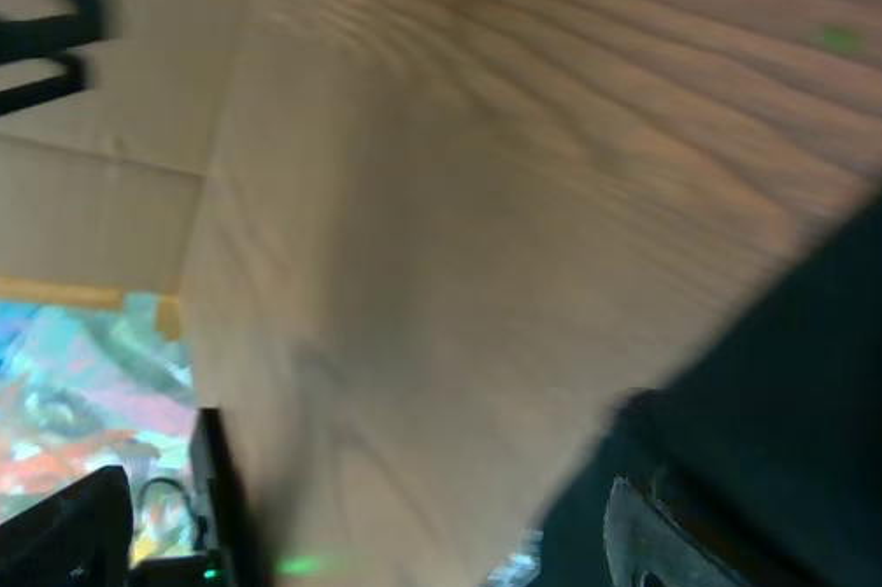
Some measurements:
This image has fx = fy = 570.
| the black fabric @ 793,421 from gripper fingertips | 90 mm. |
